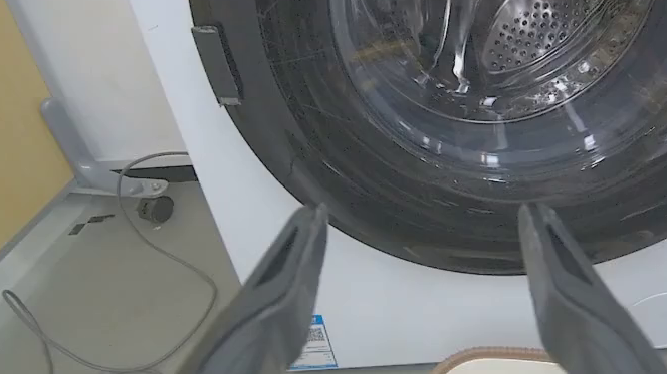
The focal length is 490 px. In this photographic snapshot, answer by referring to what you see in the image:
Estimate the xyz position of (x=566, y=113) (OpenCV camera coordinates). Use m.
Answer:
(0.218, -0.070, 0.437)

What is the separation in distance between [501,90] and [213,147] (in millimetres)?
270

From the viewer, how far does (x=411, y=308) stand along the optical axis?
0.575 m

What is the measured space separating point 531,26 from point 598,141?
0.414 ft

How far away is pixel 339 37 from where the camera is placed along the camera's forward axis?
1.340 feet

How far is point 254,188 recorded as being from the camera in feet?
1.641

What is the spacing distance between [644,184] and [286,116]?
31.5 cm

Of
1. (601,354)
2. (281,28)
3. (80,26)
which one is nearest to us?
(601,354)

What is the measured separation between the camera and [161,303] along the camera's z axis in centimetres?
89.6

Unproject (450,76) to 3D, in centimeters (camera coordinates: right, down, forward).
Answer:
(10.5, -10.2, 44.2)

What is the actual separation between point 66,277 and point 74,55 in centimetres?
42.2

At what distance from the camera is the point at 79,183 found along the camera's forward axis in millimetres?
1140

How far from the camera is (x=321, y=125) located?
1.392 ft

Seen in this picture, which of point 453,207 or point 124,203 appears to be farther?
point 124,203

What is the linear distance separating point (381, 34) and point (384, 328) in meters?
0.355

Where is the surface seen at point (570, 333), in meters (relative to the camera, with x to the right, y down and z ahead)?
(0.033, 0.021, 0.066)

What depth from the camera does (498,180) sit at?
0.448 metres

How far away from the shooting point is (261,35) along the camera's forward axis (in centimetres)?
38.4

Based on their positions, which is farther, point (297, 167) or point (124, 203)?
point (124, 203)

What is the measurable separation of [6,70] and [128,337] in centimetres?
53.0

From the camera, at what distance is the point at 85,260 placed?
41.30 inches

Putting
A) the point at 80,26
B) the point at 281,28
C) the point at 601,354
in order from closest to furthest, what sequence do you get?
1. the point at 601,354
2. the point at 281,28
3. the point at 80,26
